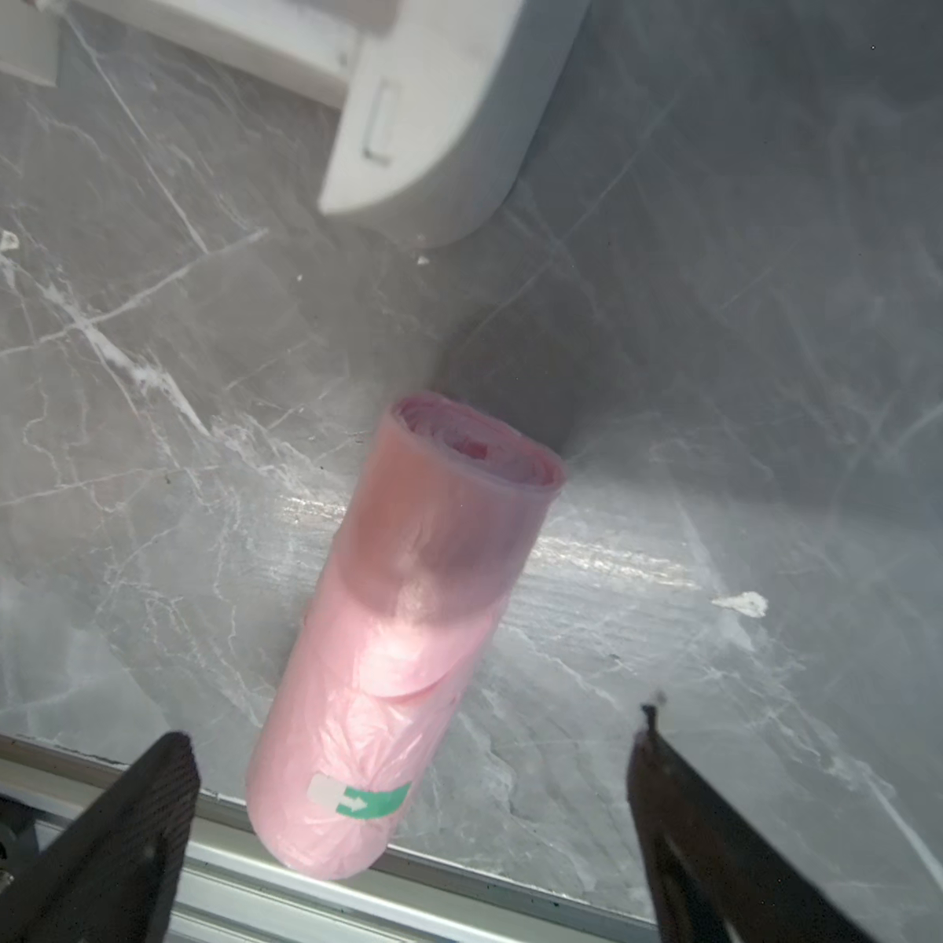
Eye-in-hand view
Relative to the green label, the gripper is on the right.
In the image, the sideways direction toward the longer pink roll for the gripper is right.
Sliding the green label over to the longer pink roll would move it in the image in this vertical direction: up.
